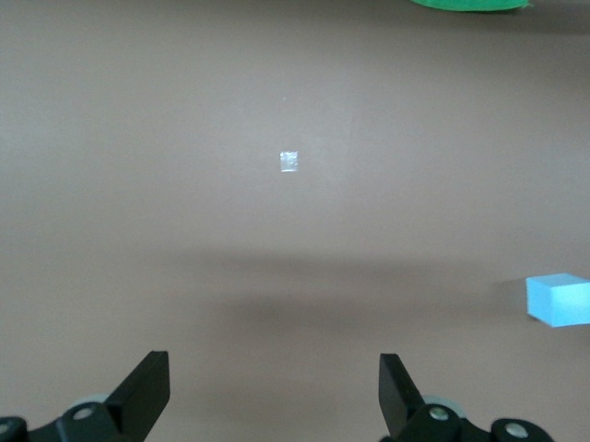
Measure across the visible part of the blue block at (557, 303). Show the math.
Actual size ≈ 8.3 cm
Opposite edges: (557, 273), (557, 327)
Size in pixels = 327 − 273 = 54 px
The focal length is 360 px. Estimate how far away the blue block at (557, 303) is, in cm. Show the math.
Depth = focal length × actual size / size in pixels = 360 × 8.3 / 54 = 55.3 cm
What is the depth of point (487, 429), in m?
0.56
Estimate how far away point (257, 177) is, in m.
0.55
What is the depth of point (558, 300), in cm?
51.8
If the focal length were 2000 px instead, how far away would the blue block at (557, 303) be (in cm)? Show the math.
Depth = focal length × actual size / size in pixels = 2000 × 8.3 / 54 = 307.4 cm
